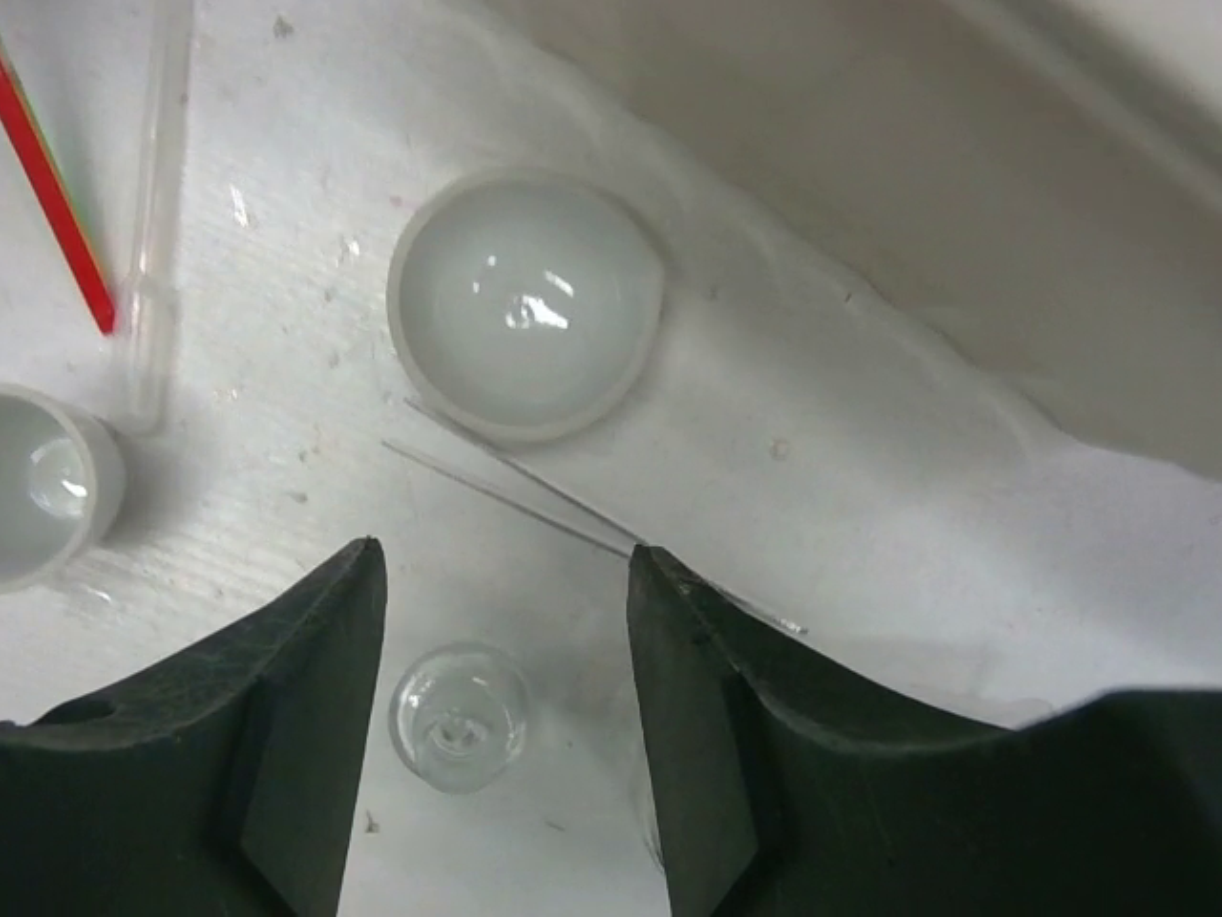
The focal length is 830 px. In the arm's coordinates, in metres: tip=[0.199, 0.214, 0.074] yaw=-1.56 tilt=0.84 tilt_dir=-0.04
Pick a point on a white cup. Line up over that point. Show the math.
White cup: at (6, 476)
Spot straight below the gripper: (492, 517)
Error right in the picture ≈ -0.122 m
Error up in the picture ≈ 0.011 m
Picture right, in the arm's axes = (cos(yaw), sin(yaw)) = (cos(-1.56), sin(-1.56)) = (0.011, -1.000)
Picture up, in the arm's axes = (-sin(yaw), cos(yaw)) = (1.000, 0.011)
Move = error right * picture right + error up * picture up = -0.122 * (0.011, -1.000) + 0.011 * (1.000, 0.011) = (0.010, 0.122) m
Goal = tip + move = (0.199, 0.214) + (0.010, 0.122) = (0.209, 0.336) m
Length of the move = sqrt(0.010^2 + 0.122^2) = 0.122 m
Lined up already (within 0.02 m)? 0.122 >= 0.02, so no
